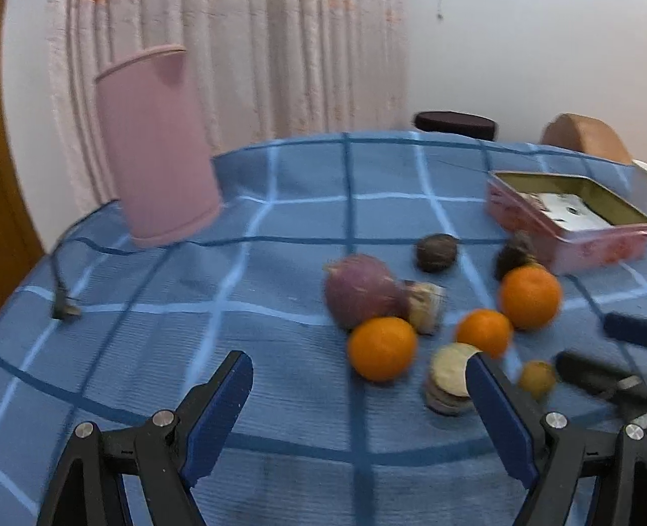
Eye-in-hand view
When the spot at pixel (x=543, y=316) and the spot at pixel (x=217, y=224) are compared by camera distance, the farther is the spot at pixel (x=217, y=224).
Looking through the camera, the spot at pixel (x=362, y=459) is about 0.13 m away.
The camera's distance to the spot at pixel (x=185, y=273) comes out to 0.28 m.
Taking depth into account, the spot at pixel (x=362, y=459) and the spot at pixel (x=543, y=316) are 0.15 m apart.
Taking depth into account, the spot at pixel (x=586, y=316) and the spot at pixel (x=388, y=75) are 2.34 m apart.
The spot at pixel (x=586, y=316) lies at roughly 0.18 m from the camera.
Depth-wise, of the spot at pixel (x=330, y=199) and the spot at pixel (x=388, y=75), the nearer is the spot at pixel (x=330, y=199).
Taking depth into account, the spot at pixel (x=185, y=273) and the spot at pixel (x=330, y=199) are 0.20 m apart.
